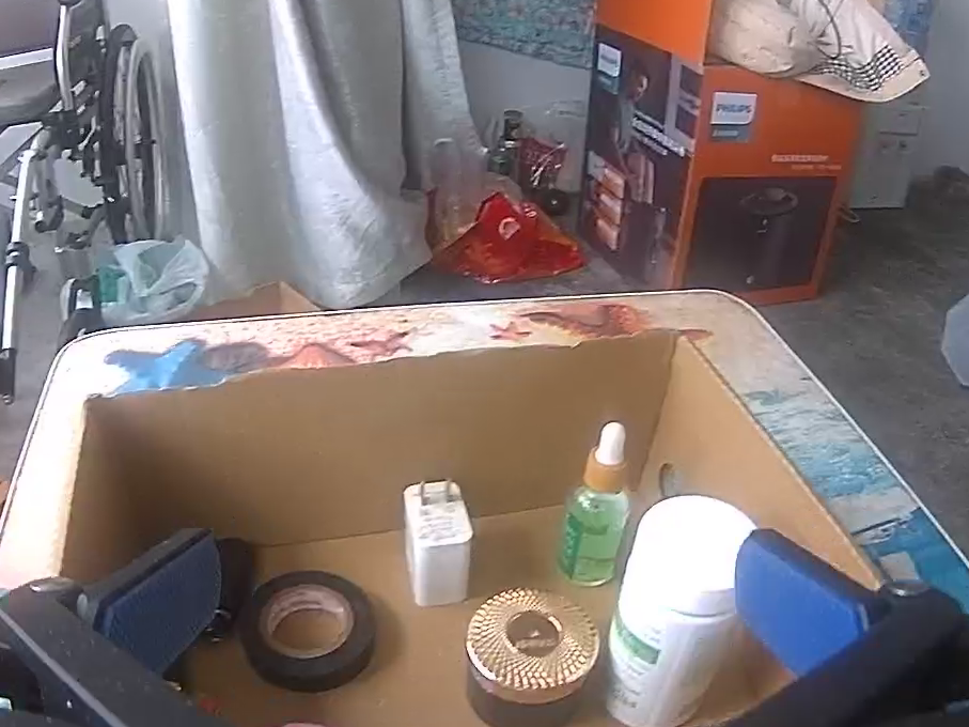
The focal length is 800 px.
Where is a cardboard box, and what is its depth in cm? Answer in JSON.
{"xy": [716, 173], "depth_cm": 146.0}
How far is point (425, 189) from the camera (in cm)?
161.9
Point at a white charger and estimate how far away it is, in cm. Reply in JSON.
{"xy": [437, 521], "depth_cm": 38.7}
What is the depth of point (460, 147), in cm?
157.2
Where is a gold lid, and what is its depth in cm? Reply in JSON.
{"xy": [532, 647], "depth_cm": 32.8}
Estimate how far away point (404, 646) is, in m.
0.378
